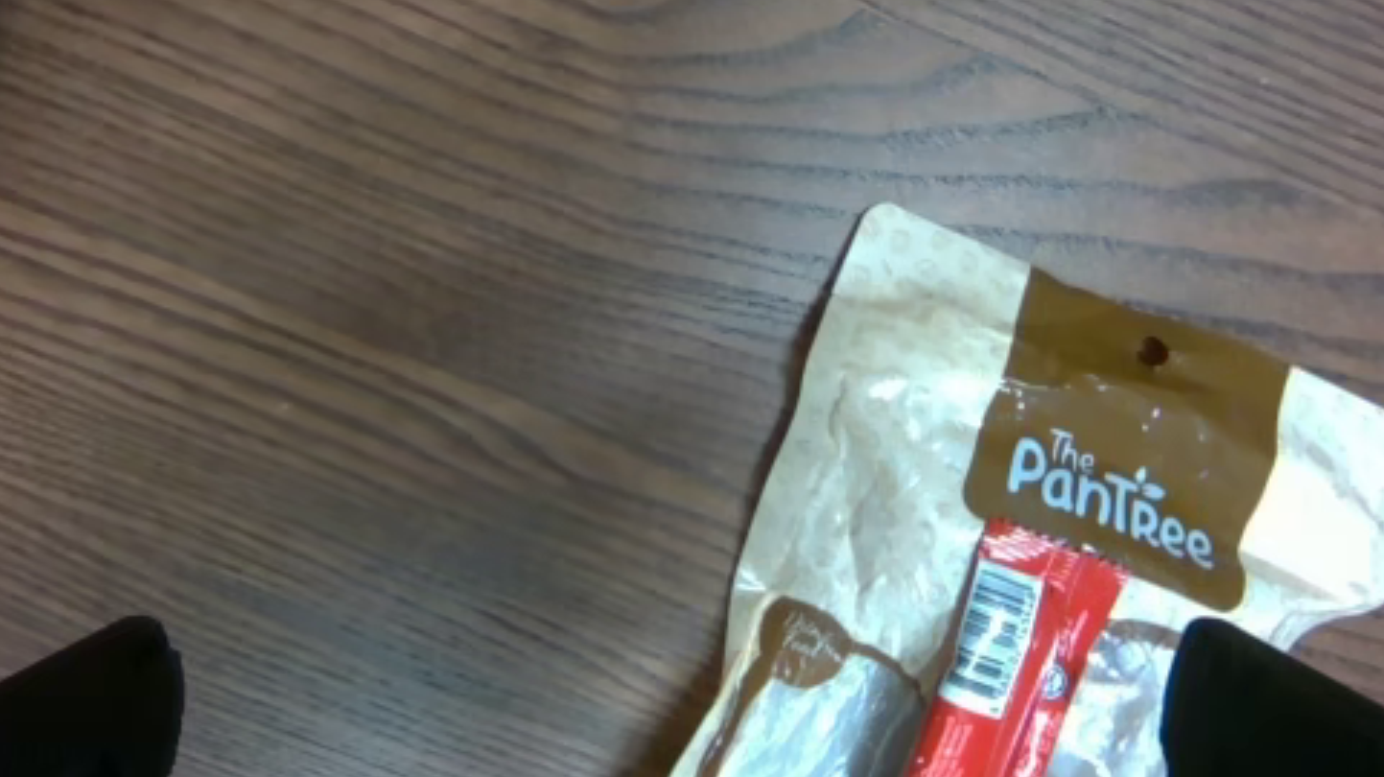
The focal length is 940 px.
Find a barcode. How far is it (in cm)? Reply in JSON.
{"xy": [1005, 594], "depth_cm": 21.0}
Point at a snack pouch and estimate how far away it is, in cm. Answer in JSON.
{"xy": [1031, 407], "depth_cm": 21.9}
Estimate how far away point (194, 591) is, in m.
0.24
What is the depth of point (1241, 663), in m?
0.08
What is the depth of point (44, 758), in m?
0.07
